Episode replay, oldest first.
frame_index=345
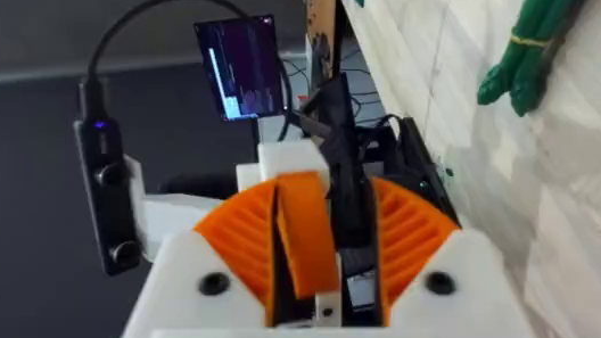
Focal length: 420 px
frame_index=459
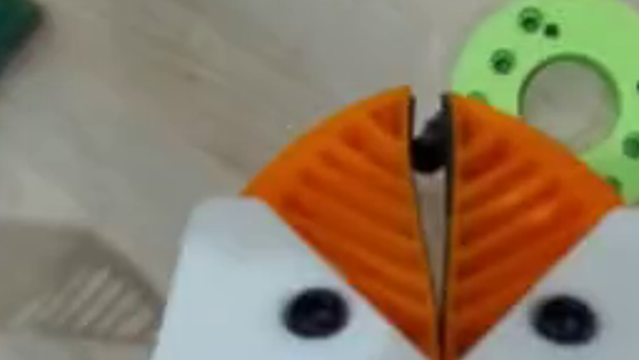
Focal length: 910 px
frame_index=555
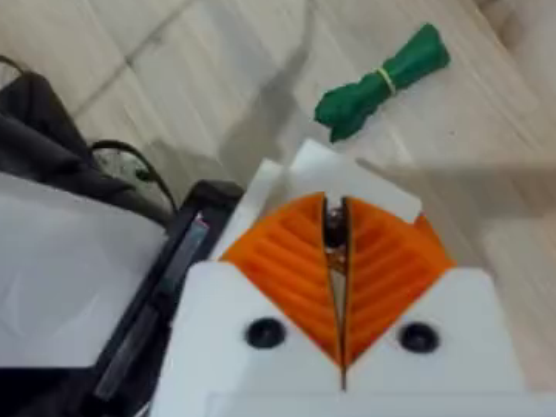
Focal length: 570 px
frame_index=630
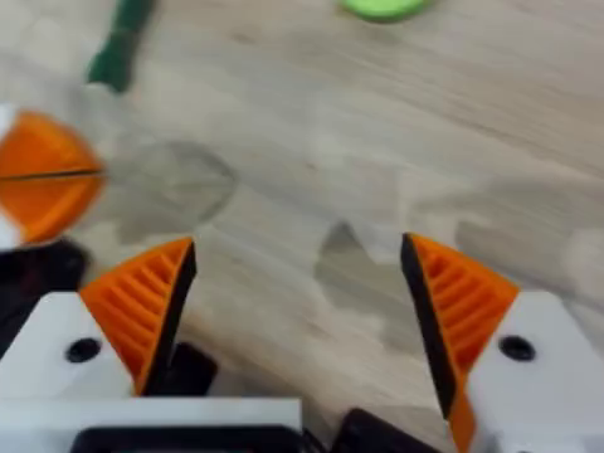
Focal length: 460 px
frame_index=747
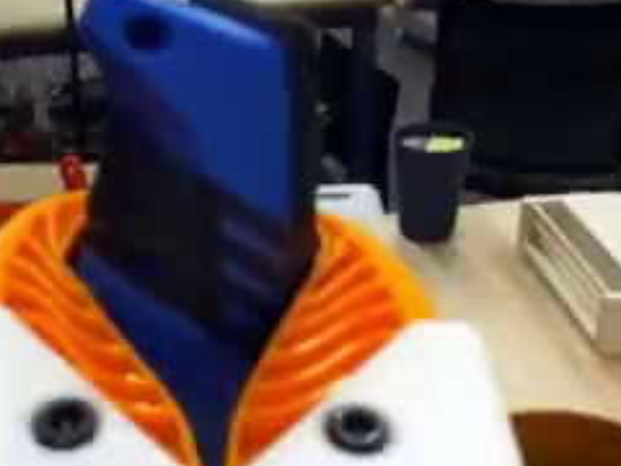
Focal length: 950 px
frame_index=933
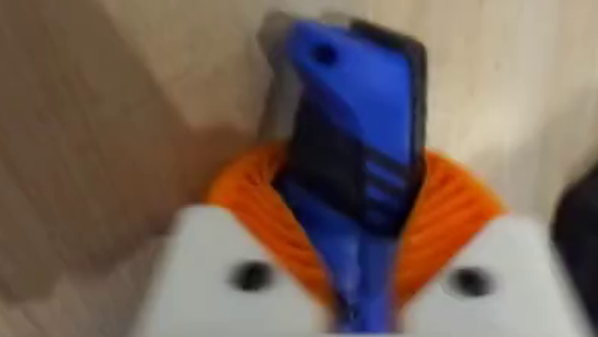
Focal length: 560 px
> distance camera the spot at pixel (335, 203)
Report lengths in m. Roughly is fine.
It's 0.2 m away.
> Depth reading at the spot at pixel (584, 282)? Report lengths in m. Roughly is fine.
Looks like 0.4 m.
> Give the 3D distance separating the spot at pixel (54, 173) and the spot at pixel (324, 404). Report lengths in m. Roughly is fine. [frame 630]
Somewhere around 0.3 m.
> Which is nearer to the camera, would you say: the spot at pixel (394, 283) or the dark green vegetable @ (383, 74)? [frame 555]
The spot at pixel (394, 283) is in front.
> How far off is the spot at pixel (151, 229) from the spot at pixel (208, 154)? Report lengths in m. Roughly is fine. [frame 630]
That's roughly 0.1 m.
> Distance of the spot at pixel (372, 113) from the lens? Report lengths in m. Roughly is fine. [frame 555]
It's roughly 0.4 m from the lens.
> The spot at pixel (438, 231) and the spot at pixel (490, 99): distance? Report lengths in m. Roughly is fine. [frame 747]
Just about 1.0 m.
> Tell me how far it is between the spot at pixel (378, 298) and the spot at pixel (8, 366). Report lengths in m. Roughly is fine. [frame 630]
About 0.3 m apart.
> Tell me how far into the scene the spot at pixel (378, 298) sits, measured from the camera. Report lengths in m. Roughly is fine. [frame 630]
Looks like 0.4 m.
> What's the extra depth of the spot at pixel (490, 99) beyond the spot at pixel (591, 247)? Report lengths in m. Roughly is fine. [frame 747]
About 1.1 m further away.
